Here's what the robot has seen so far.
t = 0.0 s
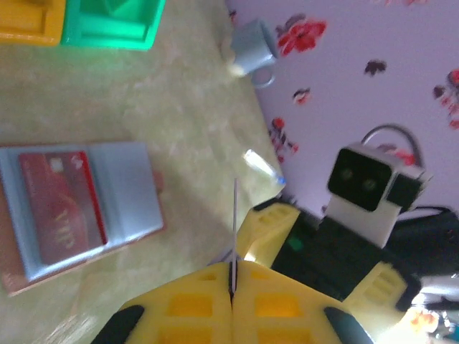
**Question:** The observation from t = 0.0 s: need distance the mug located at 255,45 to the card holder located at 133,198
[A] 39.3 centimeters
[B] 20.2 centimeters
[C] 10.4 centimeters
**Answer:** [A] 39.3 centimeters

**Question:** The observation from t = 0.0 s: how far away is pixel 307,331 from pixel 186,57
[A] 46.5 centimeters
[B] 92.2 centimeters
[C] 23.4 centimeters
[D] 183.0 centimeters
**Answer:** [A] 46.5 centimeters

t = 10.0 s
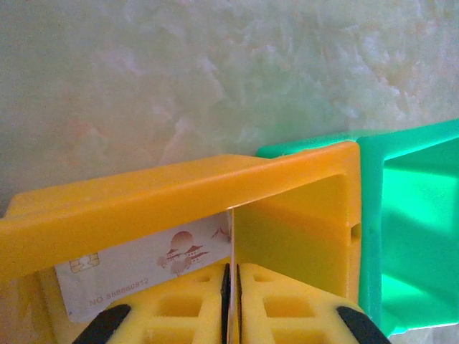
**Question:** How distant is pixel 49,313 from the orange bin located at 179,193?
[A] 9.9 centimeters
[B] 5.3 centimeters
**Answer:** [A] 9.9 centimeters

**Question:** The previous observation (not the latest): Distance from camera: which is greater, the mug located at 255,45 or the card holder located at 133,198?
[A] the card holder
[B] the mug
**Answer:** [B] the mug

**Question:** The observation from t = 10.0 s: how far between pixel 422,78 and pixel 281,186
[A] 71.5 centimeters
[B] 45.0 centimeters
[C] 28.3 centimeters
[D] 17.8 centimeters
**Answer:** [C] 28.3 centimeters

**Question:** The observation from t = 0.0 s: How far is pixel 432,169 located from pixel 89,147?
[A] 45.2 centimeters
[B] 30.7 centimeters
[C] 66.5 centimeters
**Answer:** [C] 66.5 centimeters

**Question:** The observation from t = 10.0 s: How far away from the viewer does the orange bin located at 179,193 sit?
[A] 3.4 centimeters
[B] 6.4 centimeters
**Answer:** [B] 6.4 centimeters

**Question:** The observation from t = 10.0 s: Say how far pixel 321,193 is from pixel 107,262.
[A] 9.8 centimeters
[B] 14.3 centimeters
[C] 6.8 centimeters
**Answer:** [A] 9.8 centimeters

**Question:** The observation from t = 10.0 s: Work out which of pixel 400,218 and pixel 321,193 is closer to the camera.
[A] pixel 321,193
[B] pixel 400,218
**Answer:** [A] pixel 321,193

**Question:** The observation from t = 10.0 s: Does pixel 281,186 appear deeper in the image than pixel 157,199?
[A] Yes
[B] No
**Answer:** [A] Yes

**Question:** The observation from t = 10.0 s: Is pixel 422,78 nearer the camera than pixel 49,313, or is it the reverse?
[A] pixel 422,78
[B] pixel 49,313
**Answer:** [B] pixel 49,313

